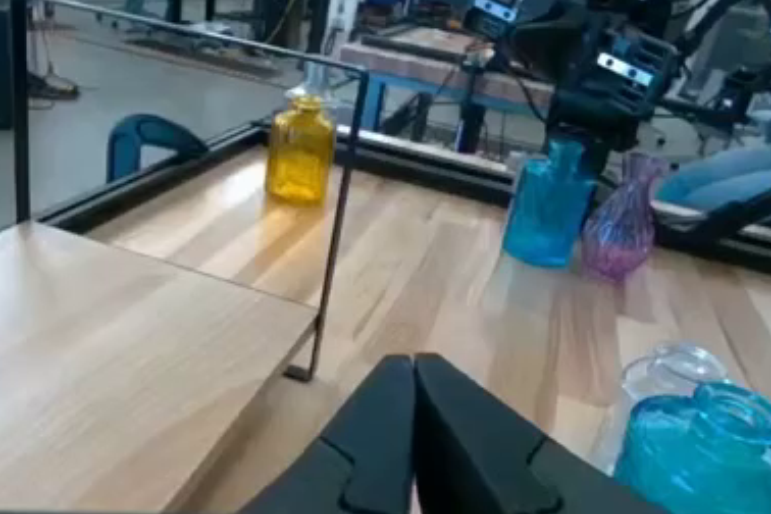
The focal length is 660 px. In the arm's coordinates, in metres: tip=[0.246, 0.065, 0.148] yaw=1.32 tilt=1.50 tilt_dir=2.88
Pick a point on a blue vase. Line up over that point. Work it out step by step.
Blue vase: pixel (708, 461)
Going straight down, the gripper lands: below the image
Gap right in the image: about 0.132 m
Gap up in the image: about 0.101 m
Image right, in the arm's axes = (cos(yaw), sin(yaw)) = (cos(1.32), sin(1.32)) = (0.248, 0.969)
Image up, in the arm's axes = (-sin(yaw), cos(yaw)) = (-0.969, 0.248)
Move = gap right * image right + gap up * image up = 0.132 * (0.248, 0.969) + 0.101 * (-0.969, 0.248) = (-0.065, 0.153) m
Goal = tip + move = (0.246, 0.065) + (-0.065, 0.153) = (0.181, 0.218) m
Distance to move = sqrt((-0.065)^2 + 0.153^2) = 0.166 m
Lined up already (within 0.02 m)? 0.166 >= 0.02, so no
